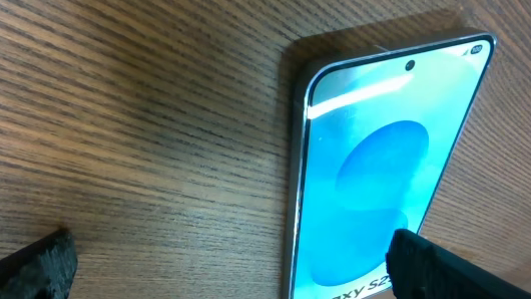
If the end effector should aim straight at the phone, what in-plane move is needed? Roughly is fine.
Roughly 5 cm right and 4 cm up.
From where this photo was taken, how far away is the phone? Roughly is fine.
Around 10 cm.
